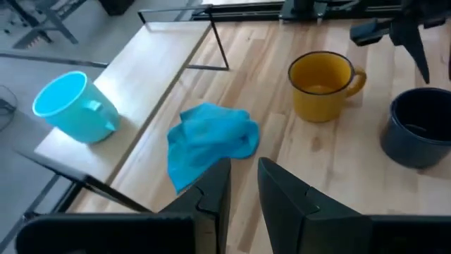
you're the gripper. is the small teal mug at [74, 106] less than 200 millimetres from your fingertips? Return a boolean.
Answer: false
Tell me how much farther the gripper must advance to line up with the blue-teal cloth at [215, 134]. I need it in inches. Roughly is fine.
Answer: 13
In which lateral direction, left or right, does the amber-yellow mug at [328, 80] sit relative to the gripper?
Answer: right
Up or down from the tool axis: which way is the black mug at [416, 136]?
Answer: down
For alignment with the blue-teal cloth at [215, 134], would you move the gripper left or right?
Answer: left
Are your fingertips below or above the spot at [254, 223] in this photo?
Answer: above
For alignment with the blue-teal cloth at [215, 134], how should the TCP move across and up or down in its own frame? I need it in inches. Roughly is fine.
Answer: left by 1, then down by 4
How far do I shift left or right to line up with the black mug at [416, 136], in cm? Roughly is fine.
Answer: right by 25
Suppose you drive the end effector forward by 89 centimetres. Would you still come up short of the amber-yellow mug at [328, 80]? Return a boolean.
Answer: false
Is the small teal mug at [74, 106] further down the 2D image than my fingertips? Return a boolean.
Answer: false
